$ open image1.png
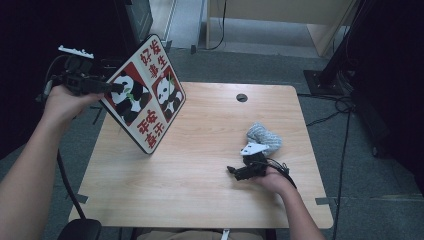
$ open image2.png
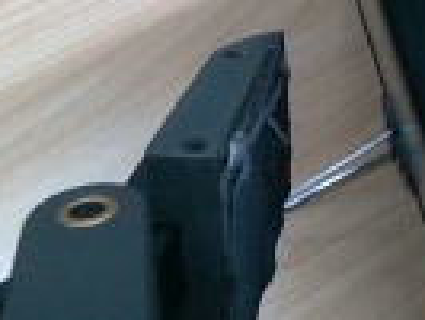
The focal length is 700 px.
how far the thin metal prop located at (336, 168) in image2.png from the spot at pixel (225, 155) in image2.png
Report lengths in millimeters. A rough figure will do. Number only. 292
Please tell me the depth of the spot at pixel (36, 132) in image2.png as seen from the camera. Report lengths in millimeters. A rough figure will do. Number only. 376
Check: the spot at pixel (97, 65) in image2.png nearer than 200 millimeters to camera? Nope.
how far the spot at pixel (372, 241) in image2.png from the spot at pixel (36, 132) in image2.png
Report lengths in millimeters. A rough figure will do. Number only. 176
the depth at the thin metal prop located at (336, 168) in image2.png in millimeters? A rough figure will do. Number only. 363
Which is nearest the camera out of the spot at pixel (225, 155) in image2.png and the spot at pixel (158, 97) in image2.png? spot at pixel (225, 155) in image2.png
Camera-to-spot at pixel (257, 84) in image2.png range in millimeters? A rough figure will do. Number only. 92
